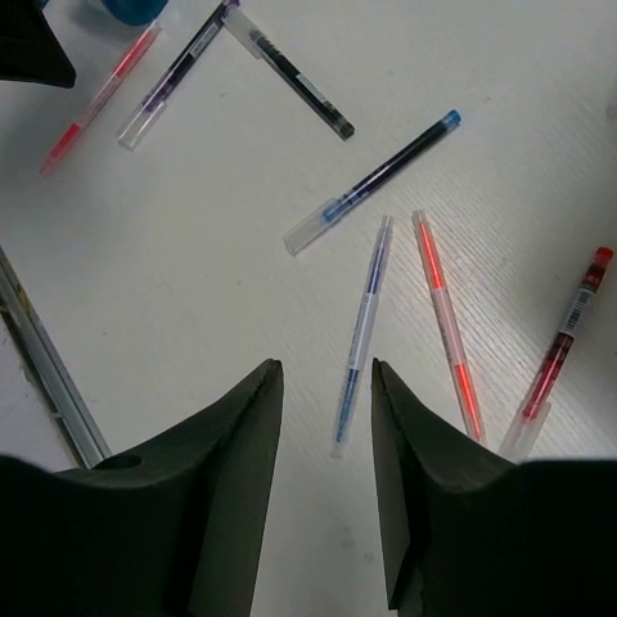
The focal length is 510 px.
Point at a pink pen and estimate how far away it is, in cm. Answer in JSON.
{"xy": [143, 44], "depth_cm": 38.5}
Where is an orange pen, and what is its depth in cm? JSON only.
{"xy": [454, 347], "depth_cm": 30.0}
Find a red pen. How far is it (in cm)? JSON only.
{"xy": [534, 410], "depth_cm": 28.8}
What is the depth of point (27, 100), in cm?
39.7
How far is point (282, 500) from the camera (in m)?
0.31
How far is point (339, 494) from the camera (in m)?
0.30
